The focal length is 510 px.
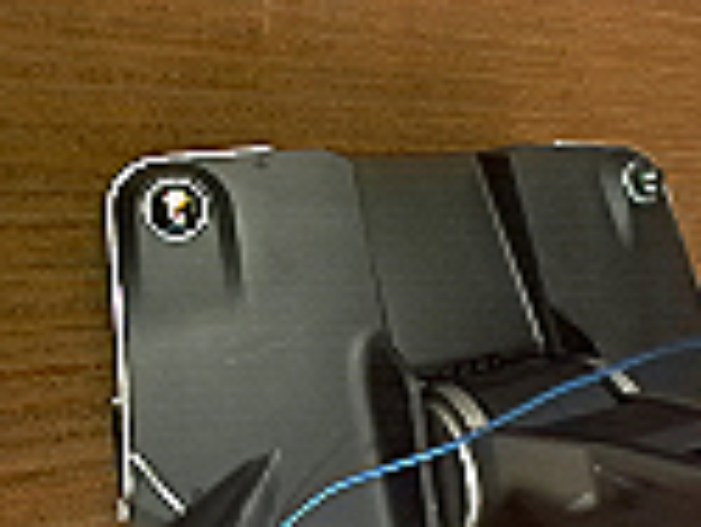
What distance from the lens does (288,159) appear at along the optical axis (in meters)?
0.497

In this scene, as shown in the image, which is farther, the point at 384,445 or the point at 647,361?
the point at 647,361

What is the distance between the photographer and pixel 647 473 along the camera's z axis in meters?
0.273

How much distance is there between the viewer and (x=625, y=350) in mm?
559

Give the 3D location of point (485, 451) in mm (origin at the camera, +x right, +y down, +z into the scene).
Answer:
(96, 135, 365)

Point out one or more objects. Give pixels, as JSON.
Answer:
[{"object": "blue cable", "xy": [541, 400]}]

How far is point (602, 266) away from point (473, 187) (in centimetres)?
17.2

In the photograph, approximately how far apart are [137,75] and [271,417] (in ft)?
1.426

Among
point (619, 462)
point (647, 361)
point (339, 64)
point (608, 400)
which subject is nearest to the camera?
point (619, 462)

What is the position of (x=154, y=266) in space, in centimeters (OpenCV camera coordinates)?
(-16.7, 0.2, 43.4)

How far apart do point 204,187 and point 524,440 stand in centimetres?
33.1

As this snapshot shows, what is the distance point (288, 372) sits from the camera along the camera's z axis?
44.2cm

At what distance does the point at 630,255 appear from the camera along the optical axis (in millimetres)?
601

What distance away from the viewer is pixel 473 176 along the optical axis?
2.028 ft

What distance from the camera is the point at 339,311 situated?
1.534ft

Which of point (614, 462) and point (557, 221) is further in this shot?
point (557, 221)

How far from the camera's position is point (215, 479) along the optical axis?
1.344ft

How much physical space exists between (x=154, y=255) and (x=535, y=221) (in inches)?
15.64
